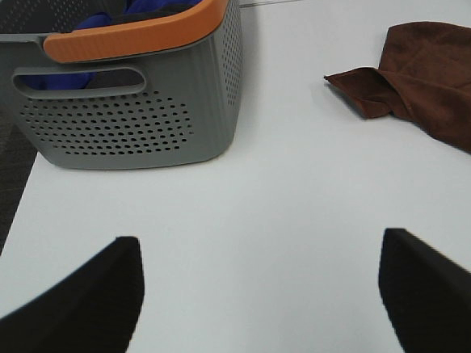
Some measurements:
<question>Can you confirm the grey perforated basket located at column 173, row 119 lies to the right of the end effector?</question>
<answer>no</answer>
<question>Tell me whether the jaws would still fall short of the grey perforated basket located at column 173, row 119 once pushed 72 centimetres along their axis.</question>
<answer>no</answer>
